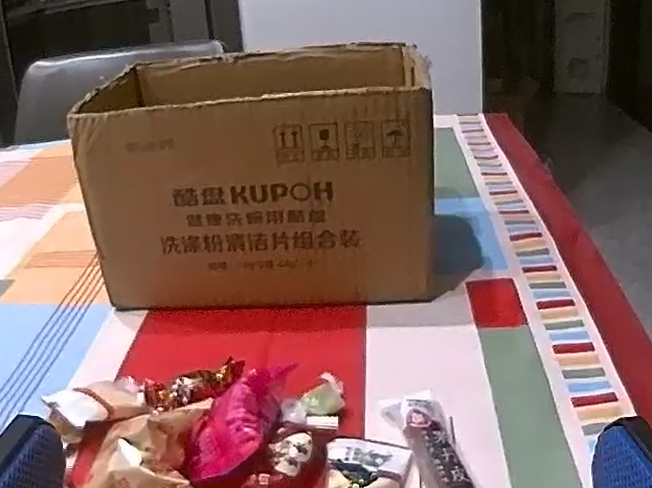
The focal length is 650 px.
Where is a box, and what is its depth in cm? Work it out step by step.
Location: (280, 175)
Edge pixels: (81, 185), (432, 170)
Apparent span = √((432 - 81)² + (185 - 170)²) = 351 px
Actual span ≈ 22.9 cm
Depth = focal length · actual span / apparent span = 650 · 22.9 / 351 = 42.4 cm
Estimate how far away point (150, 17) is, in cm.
179.8
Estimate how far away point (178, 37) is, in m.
1.778
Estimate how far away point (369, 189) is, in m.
0.400
